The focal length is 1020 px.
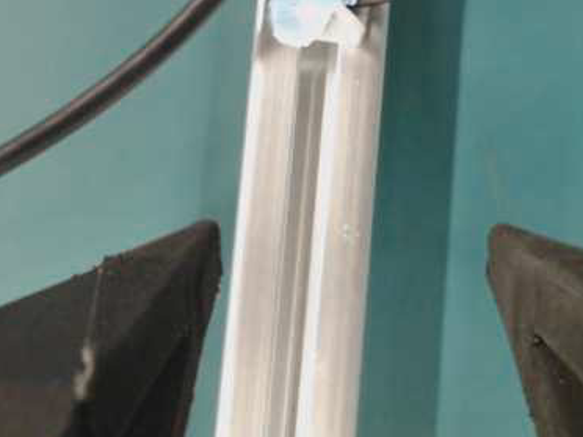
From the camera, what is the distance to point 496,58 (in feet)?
0.826

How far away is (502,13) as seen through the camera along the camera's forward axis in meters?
0.253

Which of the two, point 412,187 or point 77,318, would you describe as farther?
point 412,187

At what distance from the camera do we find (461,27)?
25.3 cm

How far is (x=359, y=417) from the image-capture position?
240 millimetres

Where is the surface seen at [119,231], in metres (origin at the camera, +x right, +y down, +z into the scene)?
(-0.041, 0.003, 0.246)

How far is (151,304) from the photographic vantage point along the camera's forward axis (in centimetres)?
10.2

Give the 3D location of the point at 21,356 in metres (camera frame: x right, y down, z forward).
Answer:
(-0.023, 0.012, 0.086)

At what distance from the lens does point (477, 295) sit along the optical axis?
0.800 feet

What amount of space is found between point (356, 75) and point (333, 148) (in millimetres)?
17

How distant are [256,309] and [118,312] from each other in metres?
0.128

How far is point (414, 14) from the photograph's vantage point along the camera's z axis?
25.3cm

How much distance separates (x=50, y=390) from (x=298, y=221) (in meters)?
0.153

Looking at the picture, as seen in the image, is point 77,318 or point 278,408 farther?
point 278,408

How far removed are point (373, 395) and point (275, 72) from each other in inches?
3.12

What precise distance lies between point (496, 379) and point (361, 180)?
0.058 m

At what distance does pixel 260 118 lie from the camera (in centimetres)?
23.5

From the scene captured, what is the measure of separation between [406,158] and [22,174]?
0.306 ft

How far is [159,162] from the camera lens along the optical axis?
0.814 feet

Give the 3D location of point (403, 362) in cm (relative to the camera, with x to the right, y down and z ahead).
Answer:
(2.7, 3.4, 24.2)
